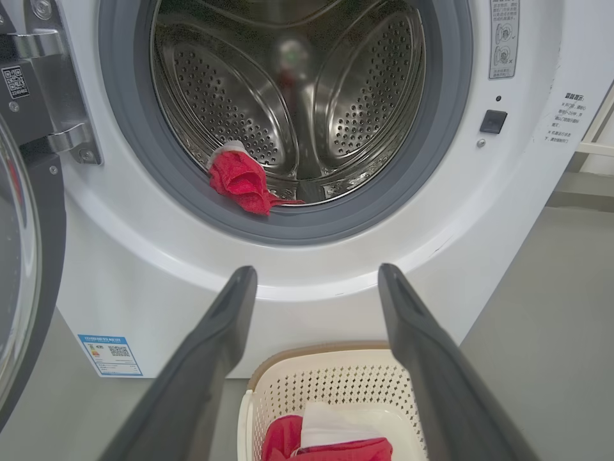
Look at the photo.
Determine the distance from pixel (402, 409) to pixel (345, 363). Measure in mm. 106 millimeters
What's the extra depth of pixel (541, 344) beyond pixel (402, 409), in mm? 160 millimeters
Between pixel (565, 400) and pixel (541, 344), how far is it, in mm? 112 millimeters
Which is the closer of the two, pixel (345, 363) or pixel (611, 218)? Pixel (345, 363)
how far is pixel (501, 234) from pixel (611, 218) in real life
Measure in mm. 1074 millimeters
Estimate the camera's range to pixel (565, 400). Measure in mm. 516 millimeters
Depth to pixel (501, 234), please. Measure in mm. 335 millimeters
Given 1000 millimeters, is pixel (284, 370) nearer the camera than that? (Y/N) Y
